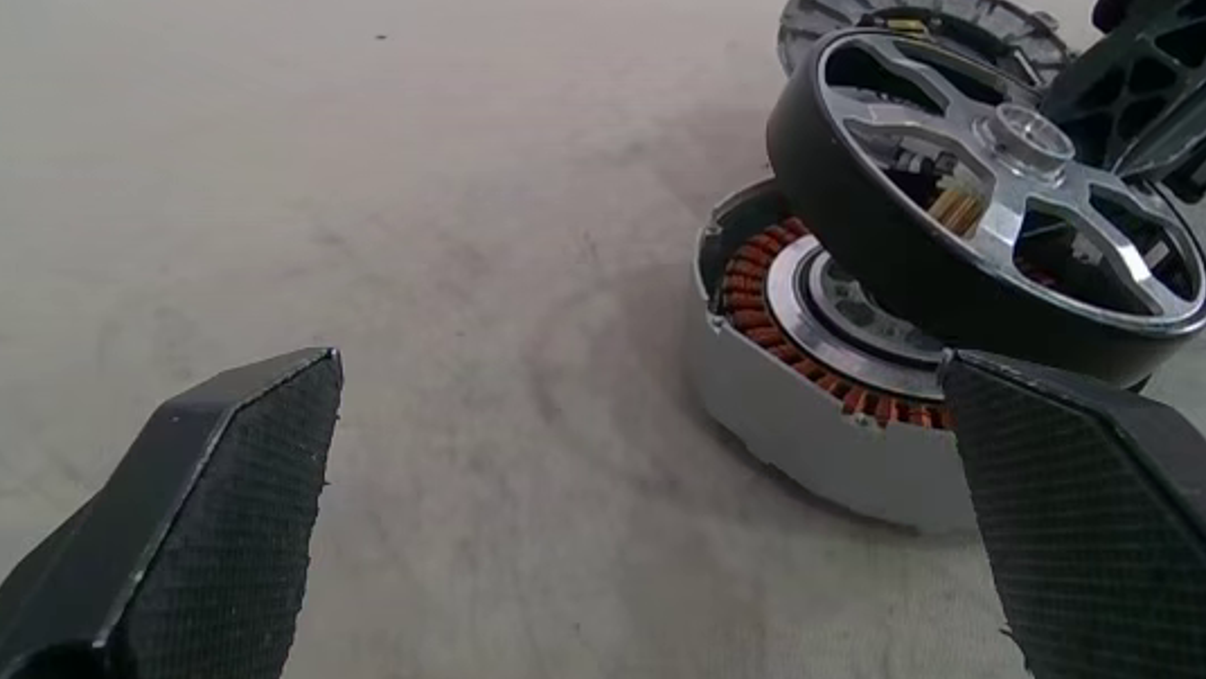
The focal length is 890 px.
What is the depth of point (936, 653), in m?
0.131
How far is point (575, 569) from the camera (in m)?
0.141
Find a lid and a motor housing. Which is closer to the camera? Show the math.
Lid: pixel (923, 5), depth ~ 21.2 cm
Motor housing: pixel (832, 355), depth ~ 14.9 cm
Compare the depths: 14.9 < 21.2
Closer to the camera: motor housing
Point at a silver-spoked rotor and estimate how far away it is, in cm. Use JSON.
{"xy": [990, 210], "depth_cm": 12.1}
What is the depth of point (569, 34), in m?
0.313
